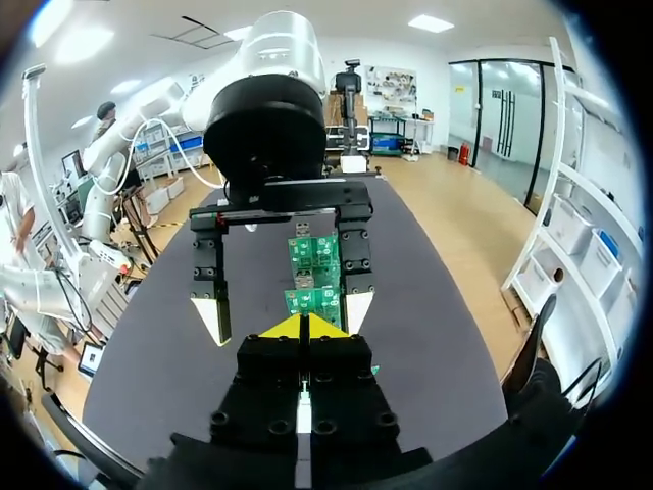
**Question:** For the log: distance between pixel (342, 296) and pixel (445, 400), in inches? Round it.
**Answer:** roughly 9 in

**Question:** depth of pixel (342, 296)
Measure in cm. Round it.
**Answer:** roughly 15 cm

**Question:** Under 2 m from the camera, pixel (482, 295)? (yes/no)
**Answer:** yes

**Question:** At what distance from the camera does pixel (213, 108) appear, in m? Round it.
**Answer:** roughly 0.09 m

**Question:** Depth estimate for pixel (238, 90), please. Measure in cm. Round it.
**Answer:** roughly 8 cm

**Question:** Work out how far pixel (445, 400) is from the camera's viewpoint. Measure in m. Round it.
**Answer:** roughly 0.18 m

